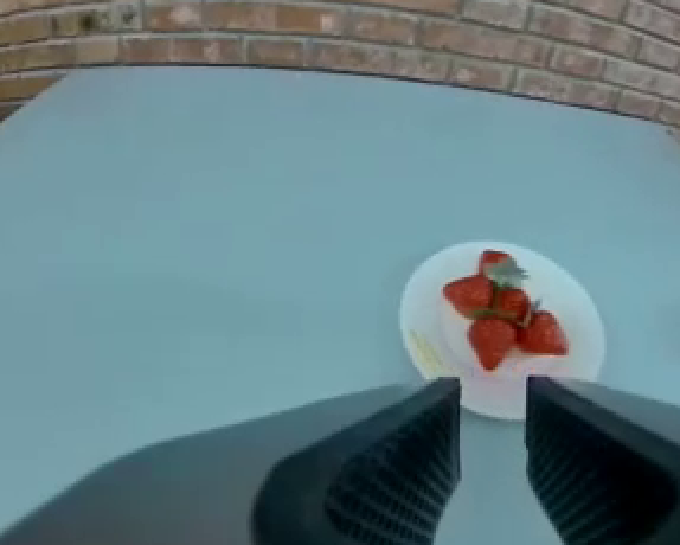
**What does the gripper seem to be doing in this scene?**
It seems to be positioned near a plate of strawberries, perhaps to pick something up or set something down.

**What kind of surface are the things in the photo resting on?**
They are resting on a plain, pale blue flat surface.

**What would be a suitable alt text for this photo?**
A dark two-fingered gripper near a white plate of red strawberries.

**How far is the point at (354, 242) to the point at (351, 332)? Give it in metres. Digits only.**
0.087

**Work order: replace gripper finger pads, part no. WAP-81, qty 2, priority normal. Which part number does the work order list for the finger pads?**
WAP-81

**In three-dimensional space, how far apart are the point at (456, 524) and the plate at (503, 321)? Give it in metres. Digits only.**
0.124

